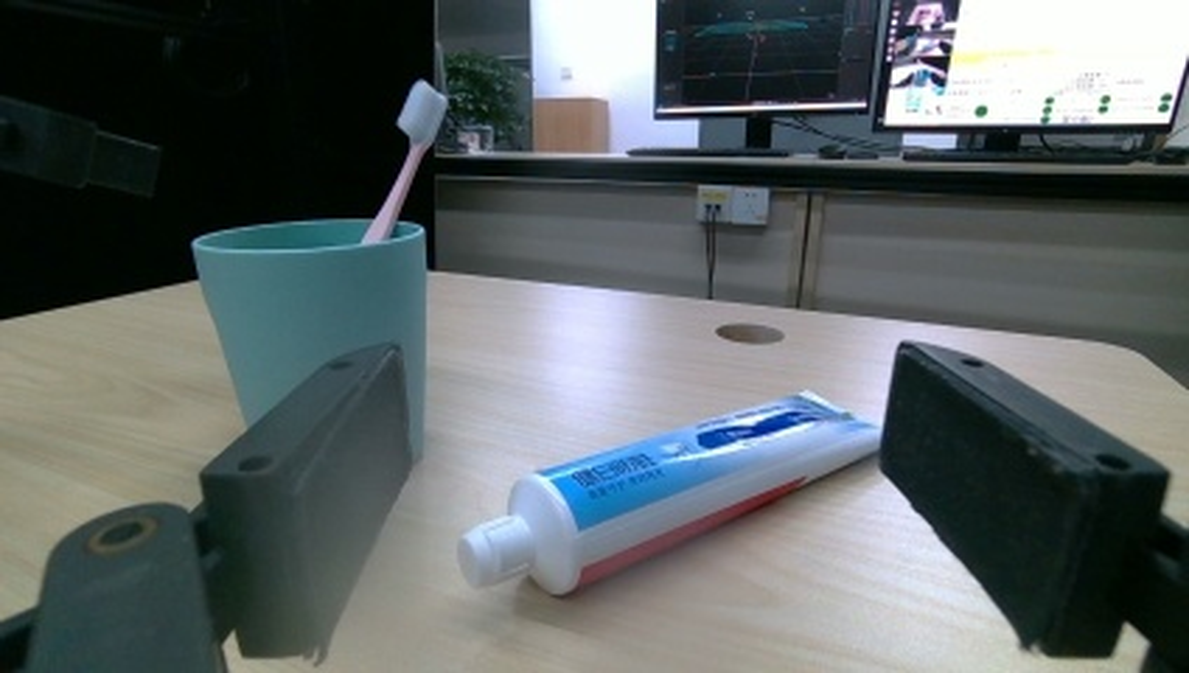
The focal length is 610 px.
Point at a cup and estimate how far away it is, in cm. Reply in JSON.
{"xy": [315, 295], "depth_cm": 21.2}
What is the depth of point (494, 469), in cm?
26.5
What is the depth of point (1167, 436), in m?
0.297
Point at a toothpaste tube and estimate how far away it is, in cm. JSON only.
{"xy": [601, 511], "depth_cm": 18.3}
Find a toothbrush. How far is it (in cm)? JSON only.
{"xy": [422, 110], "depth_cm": 28.0}
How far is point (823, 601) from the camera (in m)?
0.189
